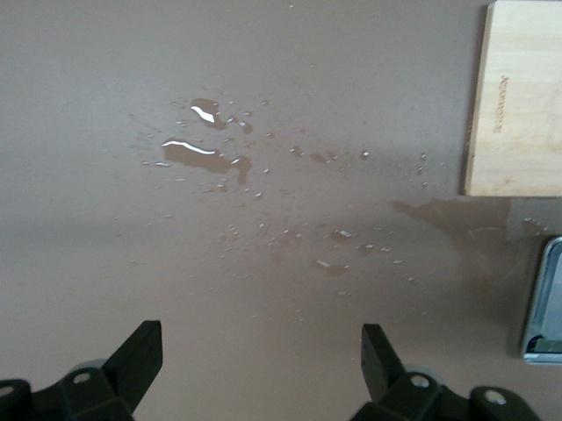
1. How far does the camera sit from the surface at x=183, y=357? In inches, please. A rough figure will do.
Approx. 20 inches
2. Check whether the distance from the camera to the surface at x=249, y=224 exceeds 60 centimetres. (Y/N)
N
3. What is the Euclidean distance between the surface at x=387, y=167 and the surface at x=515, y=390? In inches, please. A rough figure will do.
Approx. 17 inches
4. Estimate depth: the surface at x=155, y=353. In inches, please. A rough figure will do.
Approx. 6 inches
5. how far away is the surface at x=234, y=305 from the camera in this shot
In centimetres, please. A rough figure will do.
Approx. 50 centimetres
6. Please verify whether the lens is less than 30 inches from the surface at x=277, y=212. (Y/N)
Y
